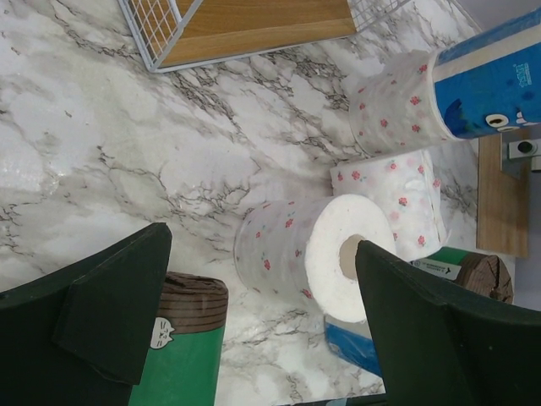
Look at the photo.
To turn away from the small white label seen at 448,271, should the wrist camera pan right or left? -> Left.
Of the roll seen at 296,245 and the small white label seen at 448,271, how many sit further left in the photo than the small white label seen at 448,271: one or none? -> One.
Would it be incorrect to say the small white label seen at 448,271 sits farther from the lens than the roll seen at 296,245? -> No.
